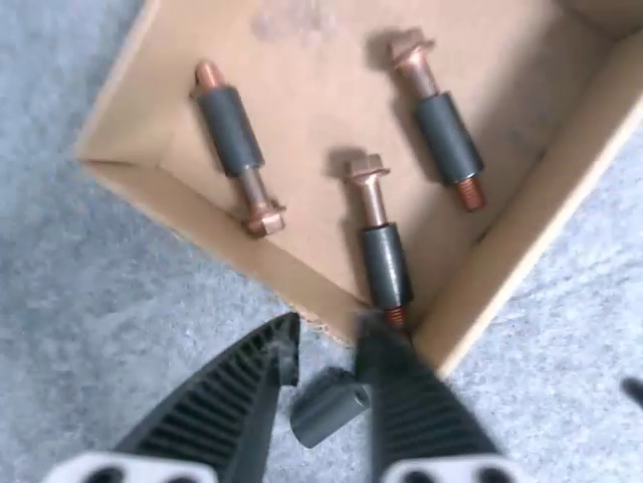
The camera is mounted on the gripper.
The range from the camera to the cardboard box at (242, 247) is 178mm.
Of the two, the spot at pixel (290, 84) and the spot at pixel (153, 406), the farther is the spot at pixel (153, 406).
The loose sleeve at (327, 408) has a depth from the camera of 202mm.
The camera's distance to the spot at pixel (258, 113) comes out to 197mm.
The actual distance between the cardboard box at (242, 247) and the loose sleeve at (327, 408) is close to 83mm.
